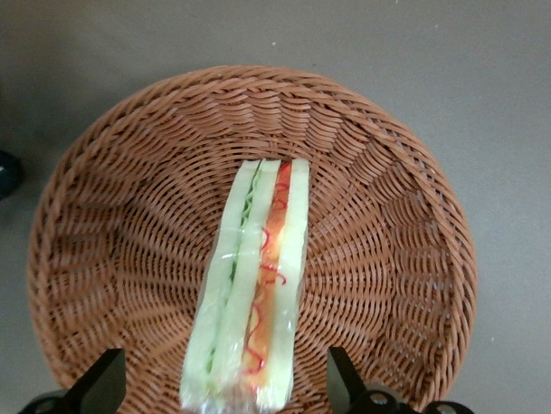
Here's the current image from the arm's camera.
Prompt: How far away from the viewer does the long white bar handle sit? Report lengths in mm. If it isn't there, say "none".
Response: none

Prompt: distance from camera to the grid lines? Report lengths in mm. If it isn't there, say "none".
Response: none

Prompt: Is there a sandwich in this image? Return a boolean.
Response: True

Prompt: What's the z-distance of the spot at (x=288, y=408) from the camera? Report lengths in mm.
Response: About 272 millimetres

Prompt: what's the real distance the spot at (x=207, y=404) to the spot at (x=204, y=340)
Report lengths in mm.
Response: About 29 millimetres

